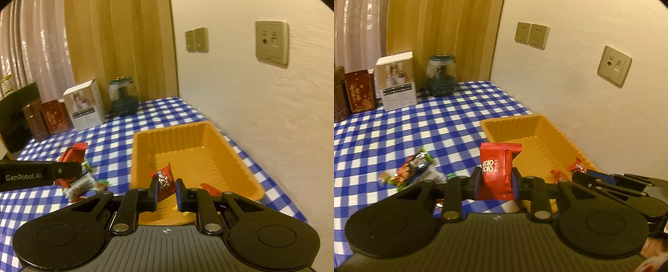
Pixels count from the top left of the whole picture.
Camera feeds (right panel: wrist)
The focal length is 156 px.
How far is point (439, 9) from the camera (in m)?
0.448
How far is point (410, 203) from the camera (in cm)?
6.2
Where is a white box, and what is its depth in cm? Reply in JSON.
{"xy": [396, 81], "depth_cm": 42.6}
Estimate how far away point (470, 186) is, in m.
0.100
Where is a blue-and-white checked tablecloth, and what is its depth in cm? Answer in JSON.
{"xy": [396, 130], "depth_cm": 40.3}
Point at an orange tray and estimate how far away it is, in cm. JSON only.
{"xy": [511, 123], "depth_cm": 42.4}
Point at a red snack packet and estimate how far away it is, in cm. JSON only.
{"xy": [498, 167], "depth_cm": 14.3}
